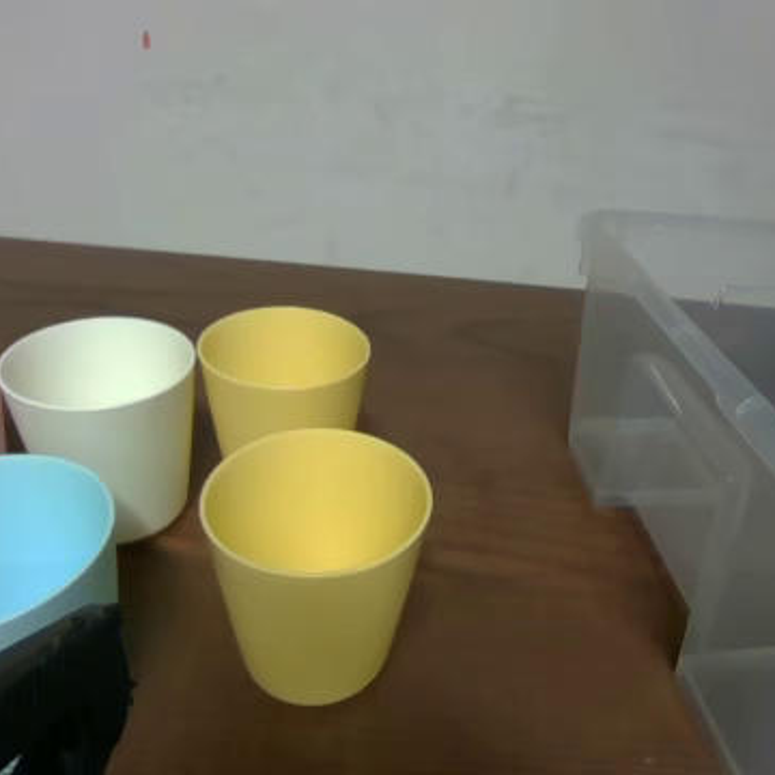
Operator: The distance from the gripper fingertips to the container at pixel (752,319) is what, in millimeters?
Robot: 368 mm
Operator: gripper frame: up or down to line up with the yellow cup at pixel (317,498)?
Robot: down
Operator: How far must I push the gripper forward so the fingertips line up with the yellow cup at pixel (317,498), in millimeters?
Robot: 155 mm
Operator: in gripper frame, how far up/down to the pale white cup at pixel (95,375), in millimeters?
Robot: 65 mm down
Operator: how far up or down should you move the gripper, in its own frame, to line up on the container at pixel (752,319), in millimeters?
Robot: 71 mm down
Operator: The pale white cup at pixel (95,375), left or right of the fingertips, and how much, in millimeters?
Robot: 164 mm to the left
